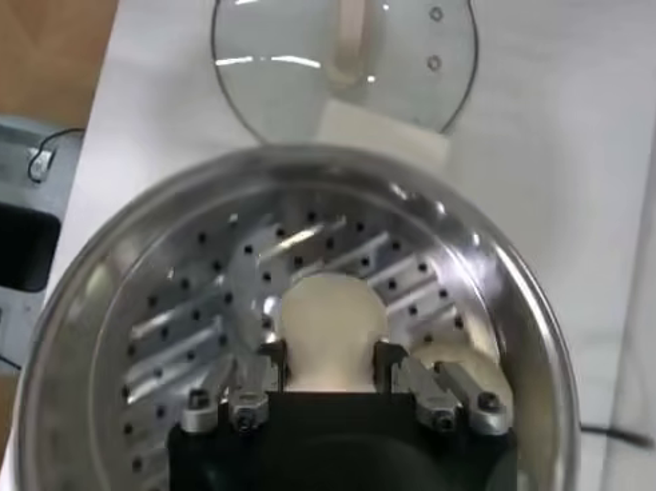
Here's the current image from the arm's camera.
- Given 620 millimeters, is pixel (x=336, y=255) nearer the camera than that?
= yes
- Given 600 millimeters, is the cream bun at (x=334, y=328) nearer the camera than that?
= yes
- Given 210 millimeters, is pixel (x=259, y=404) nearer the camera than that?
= yes
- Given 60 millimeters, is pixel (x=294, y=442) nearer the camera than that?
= no
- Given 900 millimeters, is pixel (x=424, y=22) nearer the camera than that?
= yes
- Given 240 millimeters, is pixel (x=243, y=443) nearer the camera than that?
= yes
